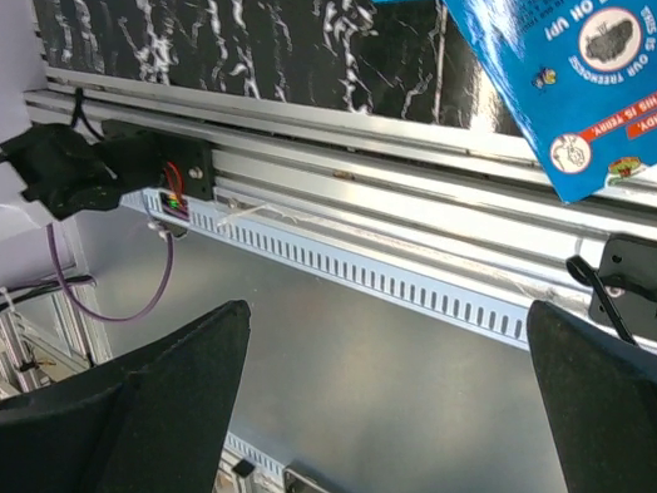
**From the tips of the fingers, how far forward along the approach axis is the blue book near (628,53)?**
14.9 cm

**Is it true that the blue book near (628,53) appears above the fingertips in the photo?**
yes

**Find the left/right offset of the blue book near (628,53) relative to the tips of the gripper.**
12.0 cm to the right

